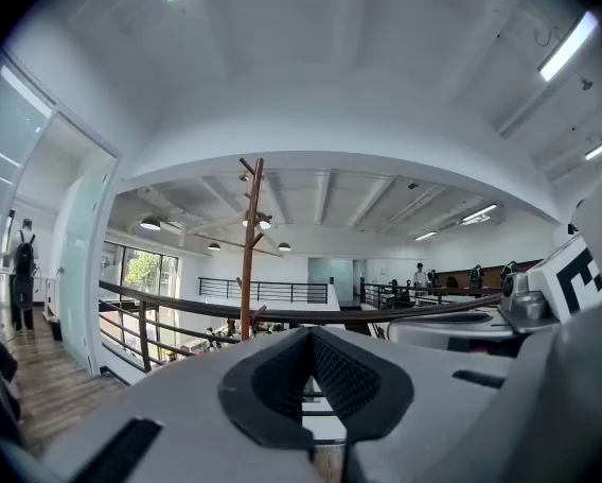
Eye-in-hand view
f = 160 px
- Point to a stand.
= (248, 243)
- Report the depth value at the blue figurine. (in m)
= can't see any blue figurine
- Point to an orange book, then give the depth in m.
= no orange book visible
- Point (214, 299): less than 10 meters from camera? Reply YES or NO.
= YES
